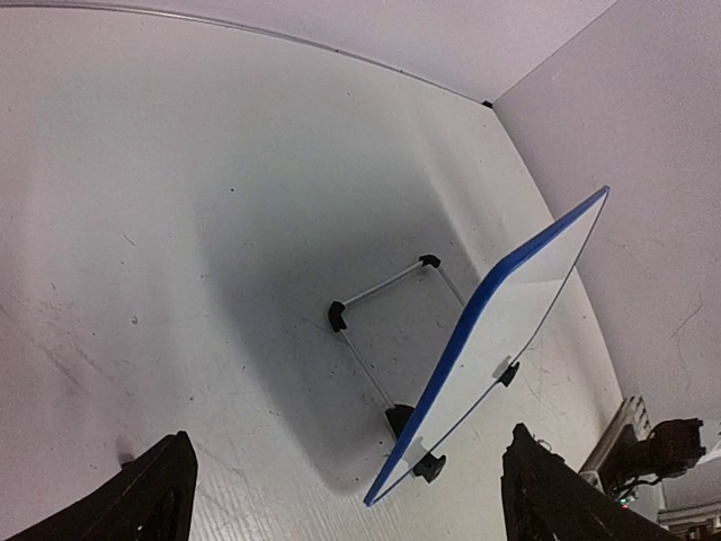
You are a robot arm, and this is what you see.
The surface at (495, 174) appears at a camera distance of 63.9 cm.
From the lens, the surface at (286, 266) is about 31.8 cm away.
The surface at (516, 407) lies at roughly 40.6 cm from the camera.
